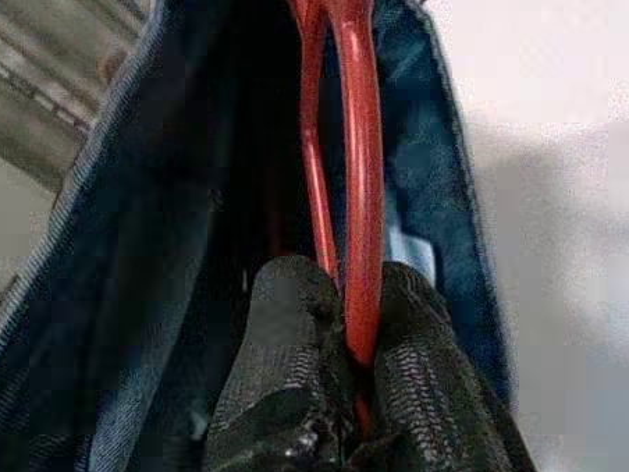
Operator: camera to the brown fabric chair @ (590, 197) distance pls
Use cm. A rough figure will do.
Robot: I'd need a view that shows the brown fabric chair, and this one doesn't.
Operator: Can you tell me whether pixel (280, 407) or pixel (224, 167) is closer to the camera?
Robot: Pixel (280, 407) sits closer.
